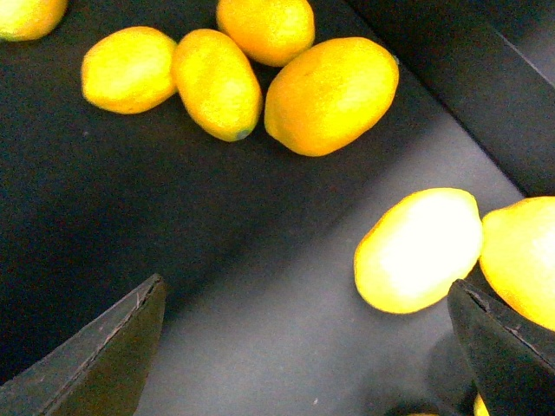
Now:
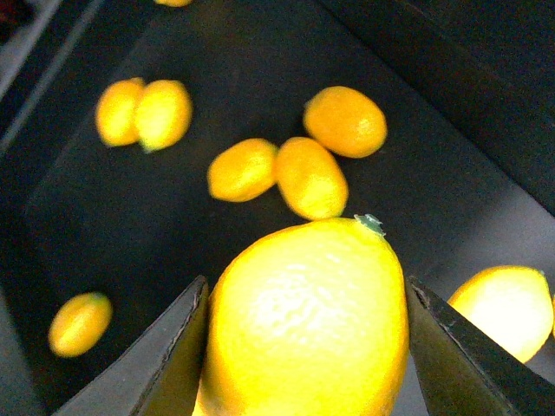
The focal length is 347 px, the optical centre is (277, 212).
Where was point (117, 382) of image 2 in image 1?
on the gripper
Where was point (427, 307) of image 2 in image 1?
on the gripper
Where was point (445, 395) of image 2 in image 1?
on the gripper
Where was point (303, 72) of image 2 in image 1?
out of view
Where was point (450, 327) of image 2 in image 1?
on the gripper
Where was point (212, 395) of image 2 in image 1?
out of view
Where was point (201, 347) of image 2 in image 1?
on the gripper
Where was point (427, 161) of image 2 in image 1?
hidden
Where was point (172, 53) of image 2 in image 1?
out of view
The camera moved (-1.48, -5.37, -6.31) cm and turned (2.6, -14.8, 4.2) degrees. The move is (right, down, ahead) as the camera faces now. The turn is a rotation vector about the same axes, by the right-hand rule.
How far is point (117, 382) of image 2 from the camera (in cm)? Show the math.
Match in image 1: it moves with the camera, so can't triangulate
Depth ≈ 6.2 cm
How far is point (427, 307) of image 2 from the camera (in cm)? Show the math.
Match in image 1: it moves with the camera, so can't triangulate
Depth ≈ 8.4 cm
